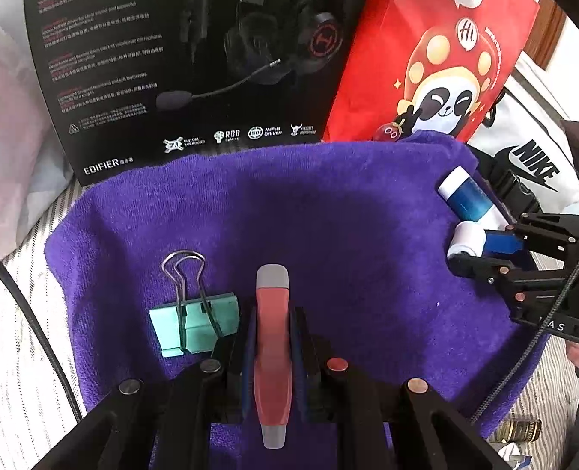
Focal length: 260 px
Measured point to point, the green binder clip at (x=195, y=327) and the purple towel at (x=344, y=225) are 114mm apart.
The point at (x=308, y=194) appears at a camera distance of 173mm.
The depth of the green binder clip at (x=195, y=327) is 108mm.
Depth-wise, of the black headset box at (x=190, y=54) and the purple towel at (x=344, y=225), the nearer is the black headset box.
From the viewpoint of this photo, the point at (x=410, y=94) is 182mm away.
